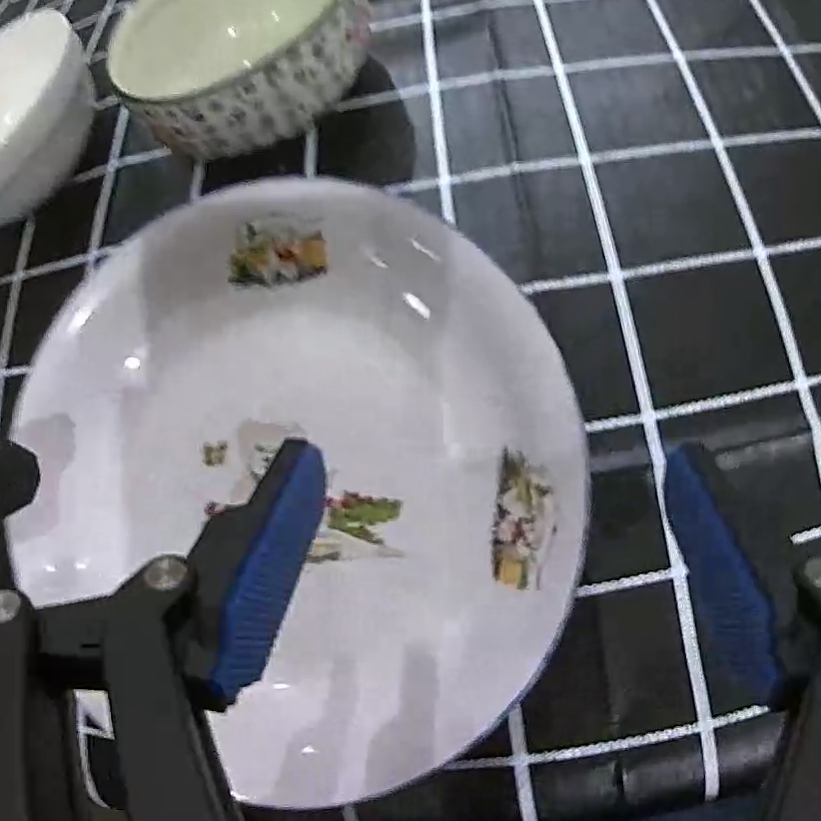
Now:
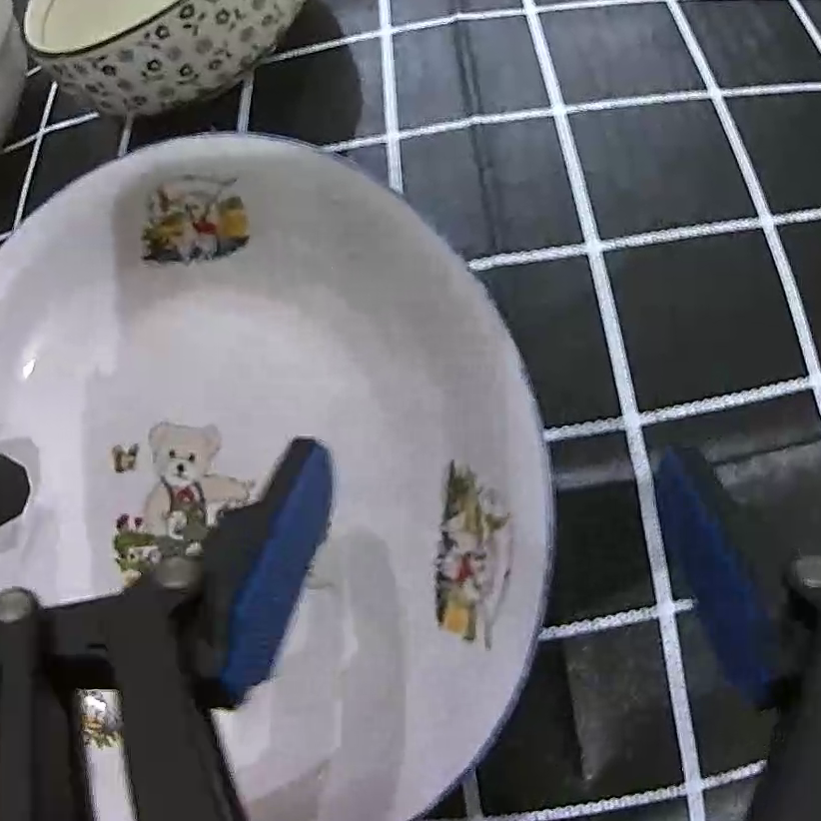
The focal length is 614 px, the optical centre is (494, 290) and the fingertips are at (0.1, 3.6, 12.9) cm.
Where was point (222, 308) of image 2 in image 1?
[304, 324]
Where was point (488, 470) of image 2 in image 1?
[536, 454]
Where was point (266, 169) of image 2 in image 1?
[344, 209]
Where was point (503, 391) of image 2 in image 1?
[550, 391]
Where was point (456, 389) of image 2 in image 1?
[510, 390]
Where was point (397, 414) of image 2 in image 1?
[458, 412]
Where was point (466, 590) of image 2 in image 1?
[519, 549]
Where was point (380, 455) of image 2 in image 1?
[442, 445]
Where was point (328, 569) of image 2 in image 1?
[394, 540]
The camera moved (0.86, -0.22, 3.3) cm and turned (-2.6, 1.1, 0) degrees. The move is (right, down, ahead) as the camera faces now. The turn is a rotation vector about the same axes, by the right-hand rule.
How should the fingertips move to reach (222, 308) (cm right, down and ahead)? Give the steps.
Same point in image 1: (304, 324)
Lens distortion: too large to triangulate
Depth by eye ≈ 14.9 cm
Right of the camera ≈ -7.1 cm
Down from the camera ≈ 0.5 cm
From the fingertips = (right, down, depth) - fingertips = (-7.1, 0.5, 14.9) - (0.1, 3.6, 12.9) = (-7.2, -3.1, 2.0) cm
If I closed now, would that point be between the fingertips? no
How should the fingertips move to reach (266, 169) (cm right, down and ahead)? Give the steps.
Same point in image 1: (344, 209)
Lens distortion: too large to triangulate
Depth by eye ≈ 13.9 cm
Right of the camera ≈ -5.5 cm
Down from the camera ≈ -2.9 cm
From the fingertips = (right, down, depth) - fingertips = (-5.5, -2.9, 13.9) - (0.1, 3.6, 12.9) = (-5.6, -6.5, 1.0) cm
If I closed now, would that point be between the fingertips? no
